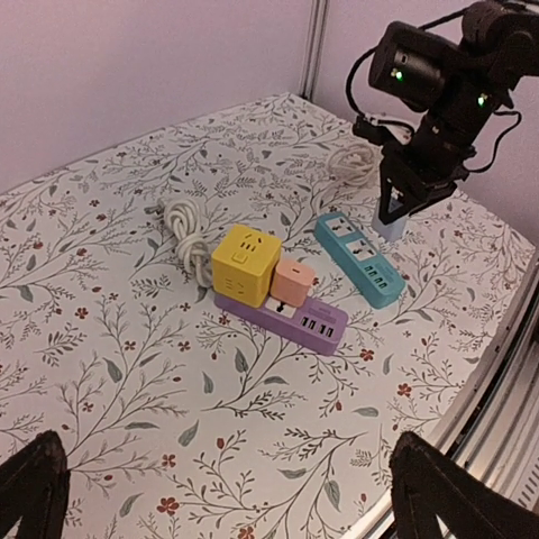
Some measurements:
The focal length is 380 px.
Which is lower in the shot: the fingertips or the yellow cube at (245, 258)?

the fingertips

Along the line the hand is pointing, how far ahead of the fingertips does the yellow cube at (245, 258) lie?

29.9 cm

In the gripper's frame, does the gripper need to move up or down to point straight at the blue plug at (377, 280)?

down

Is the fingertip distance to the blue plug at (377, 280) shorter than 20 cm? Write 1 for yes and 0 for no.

0

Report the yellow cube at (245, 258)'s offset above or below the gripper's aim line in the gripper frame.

7.5 cm down

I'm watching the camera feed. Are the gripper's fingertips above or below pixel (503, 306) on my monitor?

below

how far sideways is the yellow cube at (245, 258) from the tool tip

1.7 cm to the right

